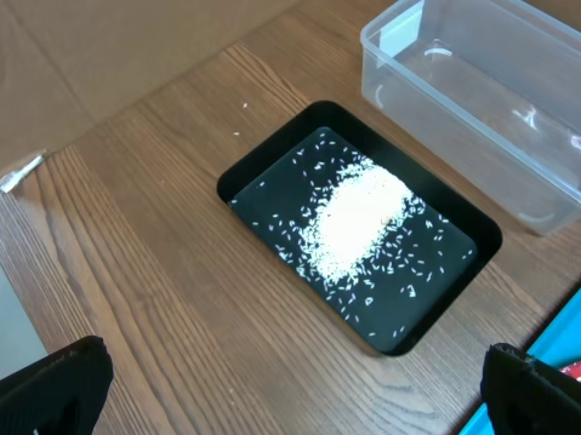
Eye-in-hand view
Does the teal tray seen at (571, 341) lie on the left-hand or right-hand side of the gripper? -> right
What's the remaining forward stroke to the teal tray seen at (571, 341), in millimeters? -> 225
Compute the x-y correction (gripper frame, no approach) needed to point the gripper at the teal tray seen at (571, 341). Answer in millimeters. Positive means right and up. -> [273, -208]
